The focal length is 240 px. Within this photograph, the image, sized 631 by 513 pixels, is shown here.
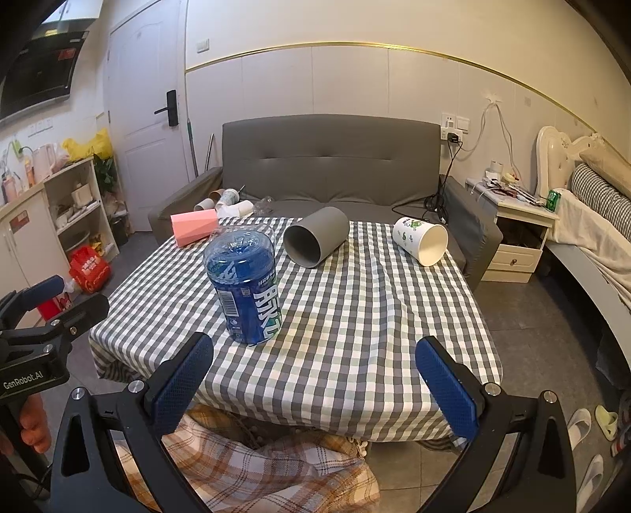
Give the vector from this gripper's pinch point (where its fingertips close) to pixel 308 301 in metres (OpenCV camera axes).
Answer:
(-0.010, 0.010, 0.185)

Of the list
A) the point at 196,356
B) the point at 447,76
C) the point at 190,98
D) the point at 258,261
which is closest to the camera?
the point at 196,356

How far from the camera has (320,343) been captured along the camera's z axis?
0.257 meters

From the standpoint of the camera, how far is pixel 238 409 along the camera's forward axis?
215 millimetres

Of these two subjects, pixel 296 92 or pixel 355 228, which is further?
pixel 296 92

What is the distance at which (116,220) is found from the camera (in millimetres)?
1515

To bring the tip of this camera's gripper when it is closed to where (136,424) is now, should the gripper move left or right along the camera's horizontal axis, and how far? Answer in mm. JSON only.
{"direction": "left", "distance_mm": 52}

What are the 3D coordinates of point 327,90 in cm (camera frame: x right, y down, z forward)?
(5.9, -90.0, 102.0)

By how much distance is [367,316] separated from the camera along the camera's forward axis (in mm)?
289

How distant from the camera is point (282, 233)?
474 mm

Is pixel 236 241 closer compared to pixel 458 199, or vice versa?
pixel 236 241

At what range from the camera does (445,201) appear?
100.7cm

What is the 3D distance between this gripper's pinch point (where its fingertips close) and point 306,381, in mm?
116

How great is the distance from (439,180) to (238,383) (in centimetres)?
123.8

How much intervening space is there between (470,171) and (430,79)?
0.568m

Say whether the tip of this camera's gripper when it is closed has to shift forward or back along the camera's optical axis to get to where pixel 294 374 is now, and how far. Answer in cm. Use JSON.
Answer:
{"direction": "forward", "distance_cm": 9.4}

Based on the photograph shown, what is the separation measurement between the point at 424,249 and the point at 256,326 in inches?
11.39

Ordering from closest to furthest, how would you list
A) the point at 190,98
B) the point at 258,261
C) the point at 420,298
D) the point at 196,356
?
the point at 196,356 < the point at 258,261 < the point at 420,298 < the point at 190,98

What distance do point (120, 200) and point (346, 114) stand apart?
1955 mm

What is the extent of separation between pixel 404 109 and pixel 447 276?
1.083 metres

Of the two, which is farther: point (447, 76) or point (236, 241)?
point (447, 76)

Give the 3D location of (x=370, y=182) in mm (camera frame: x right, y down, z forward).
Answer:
(272, -405, 1127)

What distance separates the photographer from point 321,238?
34.5cm

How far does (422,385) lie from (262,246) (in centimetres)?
20.8

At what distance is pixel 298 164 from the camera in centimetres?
115.0

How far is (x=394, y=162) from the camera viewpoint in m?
1.068

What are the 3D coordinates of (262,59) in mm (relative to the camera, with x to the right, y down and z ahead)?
(-290, -1115, 944)
